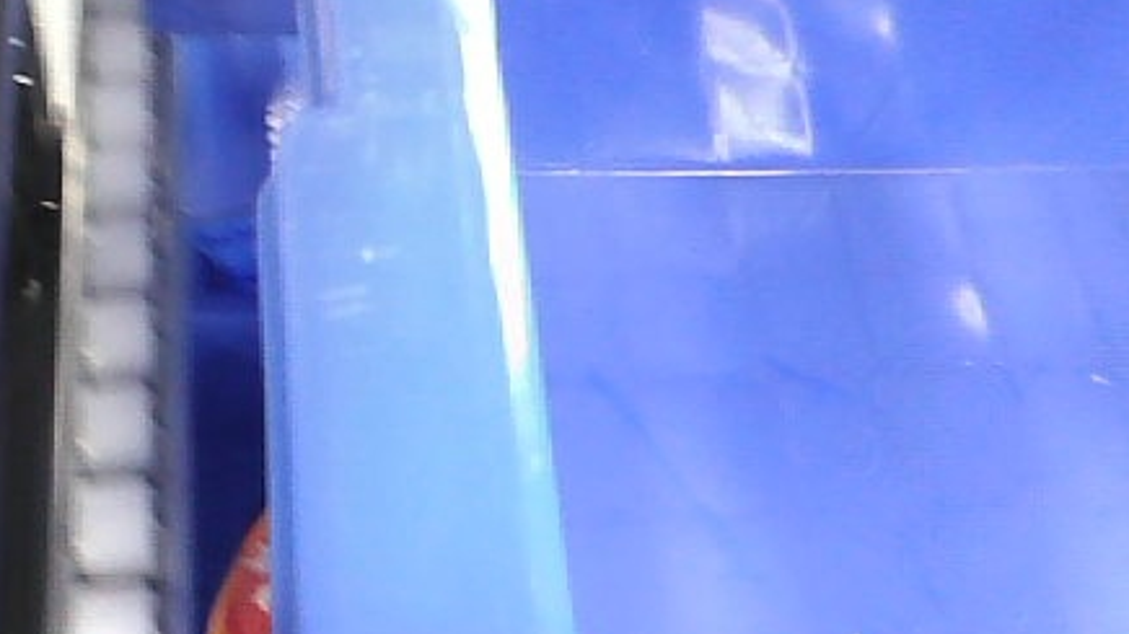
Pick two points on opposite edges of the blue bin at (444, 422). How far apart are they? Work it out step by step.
Actual size ≈ 2.1 cm
Edge pixels: (270, 435), (543, 416)
Size in pixels = √((543 - 270)² + (435 - 416)²) = 274 px
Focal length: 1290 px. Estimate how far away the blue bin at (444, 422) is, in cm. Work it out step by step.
Depth = focal length · actual size / size in pixels = 1290 · 2.1 / 274 = 9.9 cm
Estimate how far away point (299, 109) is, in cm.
10.5
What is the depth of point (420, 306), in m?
0.099
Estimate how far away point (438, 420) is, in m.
0.097
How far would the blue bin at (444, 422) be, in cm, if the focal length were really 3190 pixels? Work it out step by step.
Depth = focal length · actual size / size in pixels = 3190 · 2.1 / 274 = 24.4 cm
